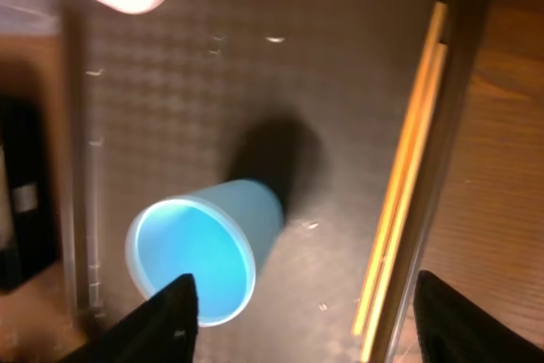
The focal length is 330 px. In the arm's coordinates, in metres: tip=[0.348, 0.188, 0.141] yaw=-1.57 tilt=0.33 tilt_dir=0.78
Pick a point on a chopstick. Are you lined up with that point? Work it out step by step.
Chopstick: at (408, 132)
Spot straight below the gripper: (357, 189)
Gap right in the picture ≈ 0.033 m
Gap up in the picture ≈ 0.042 m
Picture right, in the arm's axes = (cos(yaw), sin(yaw)) = (cos(-1.57), sin(-1.57)) = (0.001, -1.000)
Picture up, in the arm's axes = (-sin(yaw), cos(yaw)) = (1.000, 0.001)
Move = gap right × picture right + gap up × picture up = 0.033 × (0.001, -1.000) + 0.042 × (1.000, 0.001) = (0.042, -0.033) m
Goal = tip + move = (0.348, 0.188) + (0.042, -0.033) = (0.390, 0.155) m
Length of the move = √(0.042² + (-0.033)²) = 0.053 m
Lined up (within 0.02 m)? 0.053 ≥ 0.02, so no
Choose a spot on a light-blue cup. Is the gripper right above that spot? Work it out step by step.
Light-blue cup: at (205, 233)
Spot straight below the gripper: (357, 189)
Gap right in the picture ≈ -0.106 m
Gap up in the picture ≈ -0.032 m
Picture right, in the arm's axes = (cos(yaw), sin(yaw)) = (cos(-1.57), sin(-1.57)) = (0.001, -1.000)
Picture up, in the arm's axes = (-sin(yaw), cos(yaw)) = (1.000, 0.001)
Move = gap right × picture right + gap up × picture up = -0.106 × (0.001, -1.000) + (-0.032) × (1.000, 0.001) = (-0.032, 0.106) m
Goal = tip + move = (0.348, 0.188) + (-0.032, 0.106) = (0.316, 0.294) m
Length of the move = √((-0.032)² + 0.106²) = 0.111 m
Lined up (within 0.02 m)? 0.111 ≥ 0.02, so no
